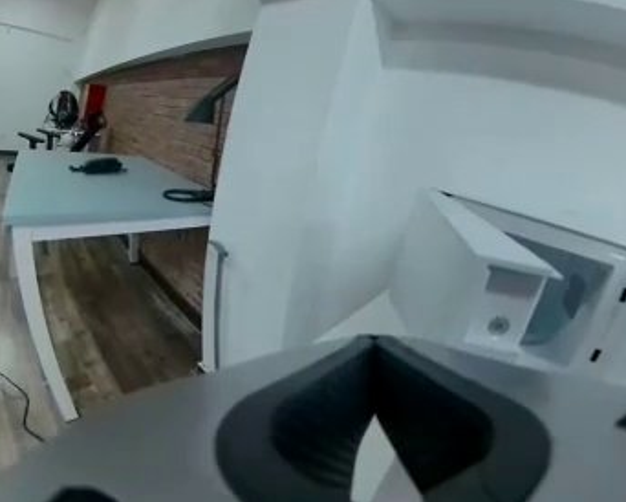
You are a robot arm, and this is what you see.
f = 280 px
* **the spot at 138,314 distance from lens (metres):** 1.49
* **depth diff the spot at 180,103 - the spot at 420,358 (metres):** 1.32
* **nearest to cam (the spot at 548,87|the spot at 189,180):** spot at 548,87
